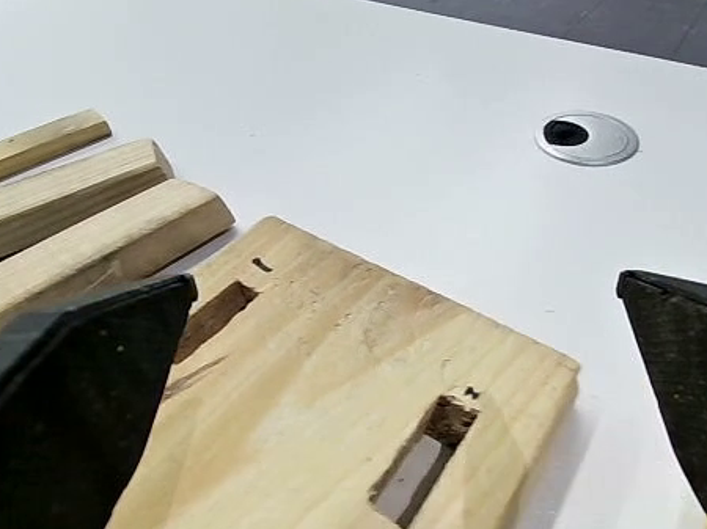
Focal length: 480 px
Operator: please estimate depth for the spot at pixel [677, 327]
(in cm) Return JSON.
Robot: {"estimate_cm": 7.3}
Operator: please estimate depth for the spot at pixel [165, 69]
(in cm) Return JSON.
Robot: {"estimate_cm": 39.6}
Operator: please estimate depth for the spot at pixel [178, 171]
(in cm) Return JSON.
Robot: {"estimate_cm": 28.8}
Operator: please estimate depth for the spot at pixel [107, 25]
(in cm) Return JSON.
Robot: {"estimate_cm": 48.0}
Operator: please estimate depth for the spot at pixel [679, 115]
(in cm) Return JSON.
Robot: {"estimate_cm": 27.8}
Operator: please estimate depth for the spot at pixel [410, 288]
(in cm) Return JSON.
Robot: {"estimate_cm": 16.9}
